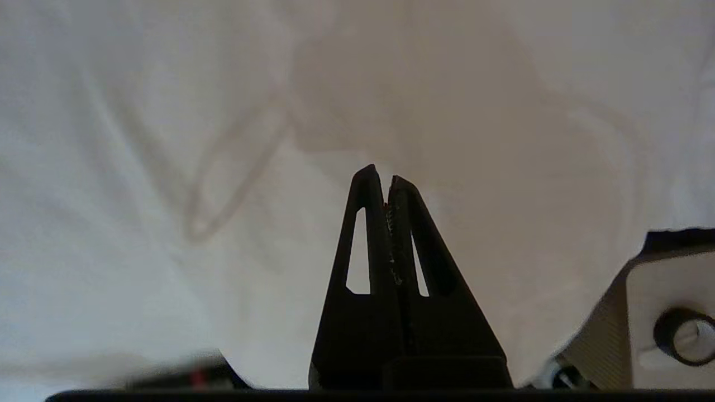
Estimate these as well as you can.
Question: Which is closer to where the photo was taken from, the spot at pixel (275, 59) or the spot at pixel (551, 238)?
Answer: the spot at pixel (275, 59)

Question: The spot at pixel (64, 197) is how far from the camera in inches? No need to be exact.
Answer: approx. 9 inches

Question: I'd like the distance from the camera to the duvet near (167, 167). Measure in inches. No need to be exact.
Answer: approx. 9 inches

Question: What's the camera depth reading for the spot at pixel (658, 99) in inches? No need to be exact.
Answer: approx. 10 inches

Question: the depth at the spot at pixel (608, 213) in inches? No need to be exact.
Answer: approx. 11 inches

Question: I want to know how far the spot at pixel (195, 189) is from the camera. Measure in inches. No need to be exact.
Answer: approx. 9 inches

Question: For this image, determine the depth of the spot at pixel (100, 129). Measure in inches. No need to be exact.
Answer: approx. 9 inches

